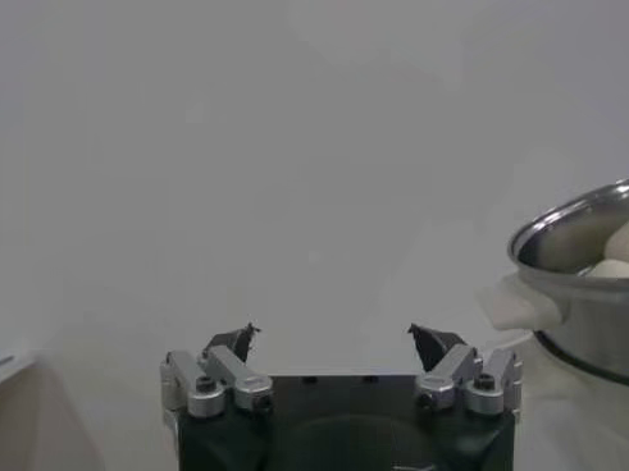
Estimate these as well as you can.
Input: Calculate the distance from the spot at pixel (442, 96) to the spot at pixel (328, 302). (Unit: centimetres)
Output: Around 34.6cm, point to point.
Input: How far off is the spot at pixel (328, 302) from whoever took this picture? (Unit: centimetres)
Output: That's 65.6cm.
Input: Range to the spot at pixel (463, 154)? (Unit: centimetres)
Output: About 62.0cm.
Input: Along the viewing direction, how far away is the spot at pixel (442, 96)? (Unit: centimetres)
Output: Depth: 60.7cm.
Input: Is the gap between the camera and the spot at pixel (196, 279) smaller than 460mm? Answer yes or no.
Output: no
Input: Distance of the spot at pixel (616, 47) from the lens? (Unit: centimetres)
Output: Maybe 60.1cm.
